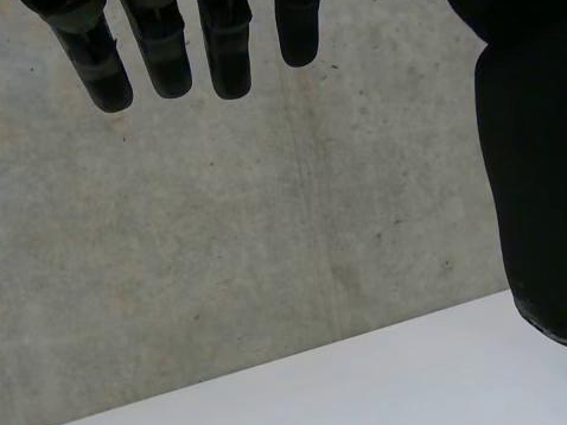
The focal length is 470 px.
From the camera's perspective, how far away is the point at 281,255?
28.45 inches

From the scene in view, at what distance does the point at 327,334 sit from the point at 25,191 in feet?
1.591

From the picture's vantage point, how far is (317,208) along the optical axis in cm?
72.8

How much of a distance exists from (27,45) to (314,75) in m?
0.388

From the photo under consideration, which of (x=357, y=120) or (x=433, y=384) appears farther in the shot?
(x=357, y=120)

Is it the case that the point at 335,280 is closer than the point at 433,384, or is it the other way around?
the point at 433,384

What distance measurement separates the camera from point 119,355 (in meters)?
0.686

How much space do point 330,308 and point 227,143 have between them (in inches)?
11.97

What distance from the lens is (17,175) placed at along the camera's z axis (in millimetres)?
644

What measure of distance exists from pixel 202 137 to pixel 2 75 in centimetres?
26.1

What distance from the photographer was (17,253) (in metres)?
0.651

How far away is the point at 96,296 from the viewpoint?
0.674 meters

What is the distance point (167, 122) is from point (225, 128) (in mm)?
81

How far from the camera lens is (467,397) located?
0.505 m

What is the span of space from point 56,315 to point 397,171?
55.3 centimetres

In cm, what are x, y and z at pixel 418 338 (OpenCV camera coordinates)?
(20.5, 19.3, 68.9)

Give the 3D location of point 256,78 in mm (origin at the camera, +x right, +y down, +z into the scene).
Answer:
(-38, -195, 696)

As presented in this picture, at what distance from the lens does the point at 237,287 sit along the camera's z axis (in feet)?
2.338

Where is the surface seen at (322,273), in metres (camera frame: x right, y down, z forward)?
(0.062, 0.098, 0.737)

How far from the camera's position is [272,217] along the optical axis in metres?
0.716
